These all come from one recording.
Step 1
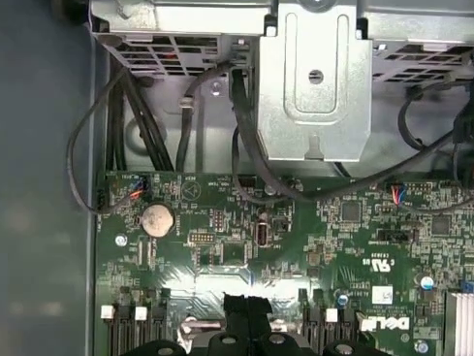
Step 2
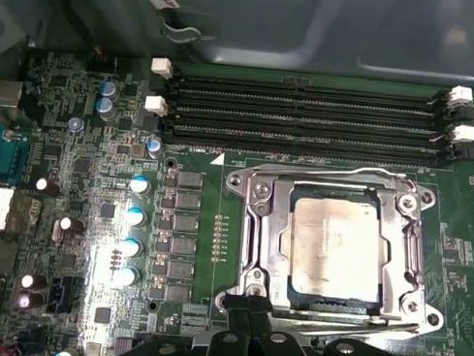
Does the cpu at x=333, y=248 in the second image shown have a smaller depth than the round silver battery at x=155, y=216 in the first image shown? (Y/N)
Y
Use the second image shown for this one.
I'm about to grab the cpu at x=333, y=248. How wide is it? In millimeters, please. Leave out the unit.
42
